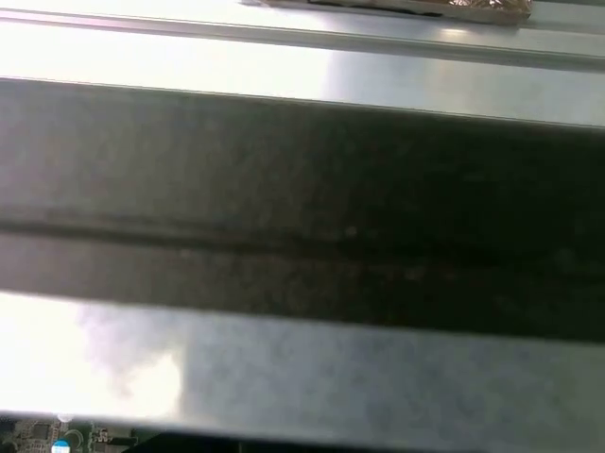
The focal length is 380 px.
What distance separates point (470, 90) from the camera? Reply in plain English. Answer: The depth of point (470, 90) is 20.2 cm.
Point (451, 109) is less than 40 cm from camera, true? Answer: yes
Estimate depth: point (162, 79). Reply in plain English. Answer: The camera is separated from point (162, 79) by 20.1 cm.
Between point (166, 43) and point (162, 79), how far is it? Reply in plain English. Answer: Measured in 3D, the distance from point (162, 79) to point (166, 43) is 2.1 cm.
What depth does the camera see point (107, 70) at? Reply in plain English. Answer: Judging by eye, point (107, 70) is 20.1 cm from the camera.
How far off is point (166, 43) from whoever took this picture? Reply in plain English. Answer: The camera's distance to point (166, 43) comes out to 20.3 cm.
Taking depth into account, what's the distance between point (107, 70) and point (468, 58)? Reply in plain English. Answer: A straight line from point (107, 70) to point (468, 58) would be 19.7 cm long.
